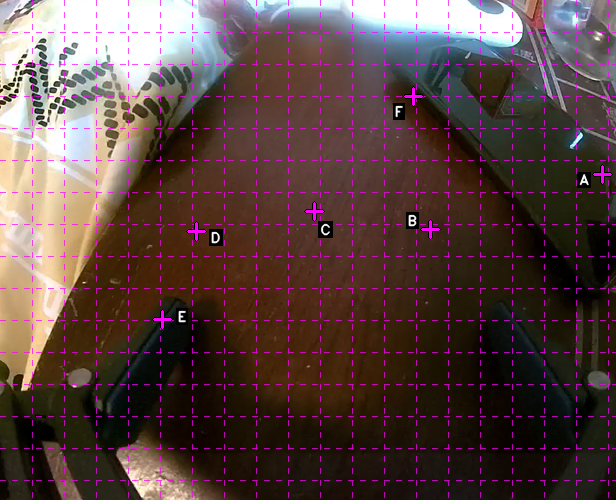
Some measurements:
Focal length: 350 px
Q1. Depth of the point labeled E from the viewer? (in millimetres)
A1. Around 98 millimetres.

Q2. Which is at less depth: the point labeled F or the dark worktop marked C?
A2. The dark worktop marked C.

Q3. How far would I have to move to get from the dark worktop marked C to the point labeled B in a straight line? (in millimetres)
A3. Around 45 millimetres.

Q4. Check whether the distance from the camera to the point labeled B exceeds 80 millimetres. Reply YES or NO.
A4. YES.

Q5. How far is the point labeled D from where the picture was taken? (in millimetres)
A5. Around 134 millimetres.

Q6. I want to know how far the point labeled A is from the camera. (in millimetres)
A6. Around 121 millimetres.

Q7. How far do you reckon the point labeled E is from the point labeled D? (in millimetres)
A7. Around 46 millimetres.

